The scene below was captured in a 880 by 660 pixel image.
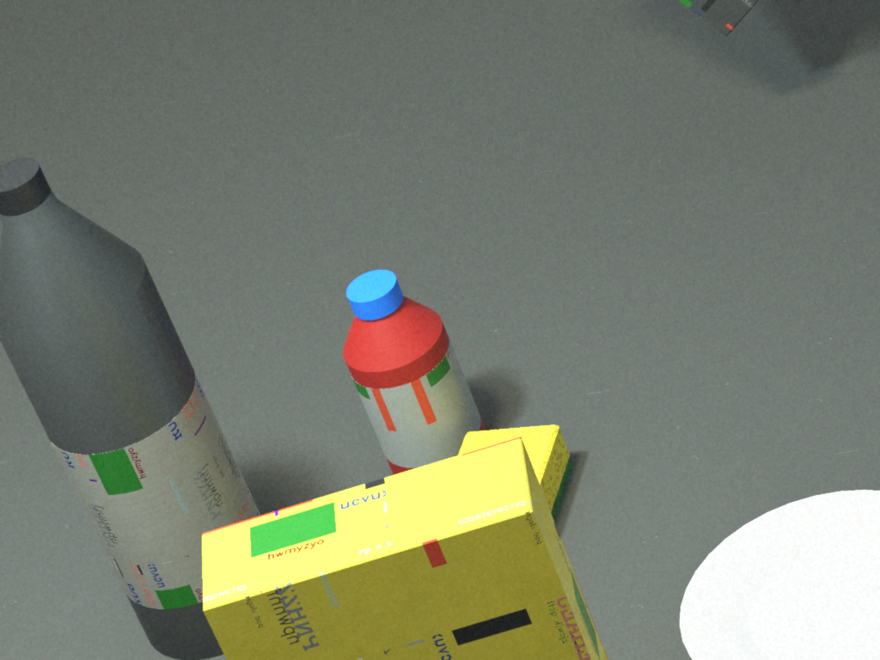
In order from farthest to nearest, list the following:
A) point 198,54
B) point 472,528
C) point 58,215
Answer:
1. point 198,54
2. point 58,215
3. point 472,528

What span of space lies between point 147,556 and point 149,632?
0.069 meters

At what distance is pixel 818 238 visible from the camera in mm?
1976

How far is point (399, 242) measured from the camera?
2120 millimetres

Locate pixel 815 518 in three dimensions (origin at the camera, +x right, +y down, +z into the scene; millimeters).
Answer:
(202, 101, 1750)

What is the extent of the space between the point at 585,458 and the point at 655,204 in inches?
9.66

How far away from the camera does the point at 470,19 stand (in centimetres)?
232.3

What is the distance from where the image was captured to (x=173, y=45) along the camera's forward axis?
243.4cm

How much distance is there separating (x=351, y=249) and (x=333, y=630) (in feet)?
2.025

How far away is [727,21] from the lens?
2034 mm

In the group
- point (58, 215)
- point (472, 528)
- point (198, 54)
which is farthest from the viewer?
point (198, 54)

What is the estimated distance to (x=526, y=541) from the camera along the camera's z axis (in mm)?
1524

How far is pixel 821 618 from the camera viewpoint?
1698 mm

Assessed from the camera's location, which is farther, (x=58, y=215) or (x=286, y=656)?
(x=58, y=215)

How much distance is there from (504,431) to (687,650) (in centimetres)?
22.5

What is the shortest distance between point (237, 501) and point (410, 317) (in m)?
0.147

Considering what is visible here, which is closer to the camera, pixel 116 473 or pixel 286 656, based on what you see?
pixel 286 656

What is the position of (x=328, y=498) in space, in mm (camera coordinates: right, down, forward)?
(-54, 81, 1572)

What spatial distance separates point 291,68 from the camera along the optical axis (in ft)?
7.705

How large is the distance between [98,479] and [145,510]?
0.031 m

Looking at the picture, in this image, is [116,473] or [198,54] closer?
[116,473]

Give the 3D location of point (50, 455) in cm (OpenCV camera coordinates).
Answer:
(-24.6, 7.9, 205.3)

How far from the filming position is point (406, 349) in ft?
6.074
